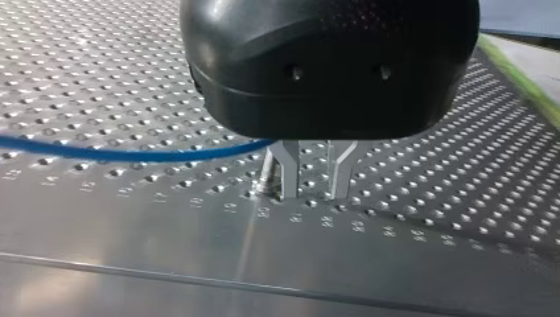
What's the depth to the spot at 136,161?
[A] 50.8 cm [B] 25.2 cm [C] 6.2 cm [D] 12.5 cm
B
What's the depth to the spot at 15,266?
[A] 11.2 cm [B] 7.1 cm [C] 17.7 cm
C
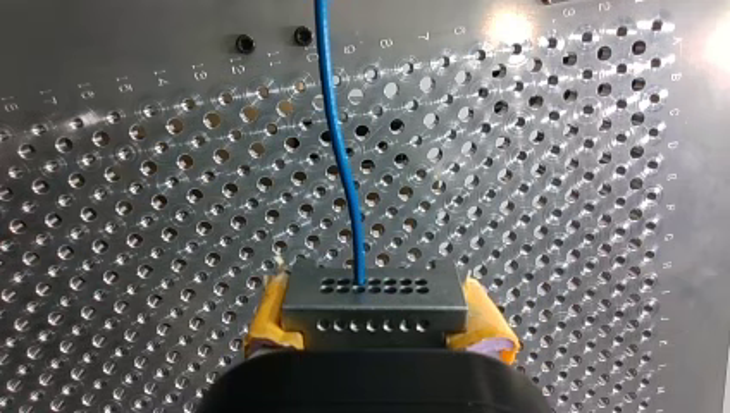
What's the depth to the spot at 644,345?
[A] 52.3 cm [B] 35.8 cm
B
What's the depth to the spot at 632,67?
[A] 60.7 cm [B] 259.1 cm [C] 29.4 cm [D] 125.4 cm
C
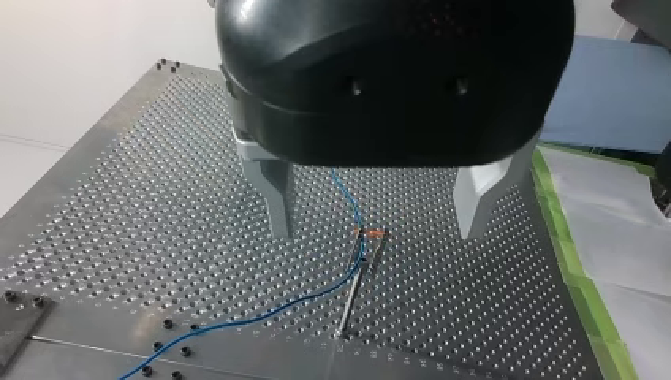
What's the depth to the spot at 22,67?
[A] 158.2 cm [B] 1247.1 cm [C] 314.8 cm [D] 626.6 cm
A
What's the depth to the spot at 3,127?
[A] 105.1 cm [B] 288.4 cm [C] 477.8 cm [D] 174.1 cm
D
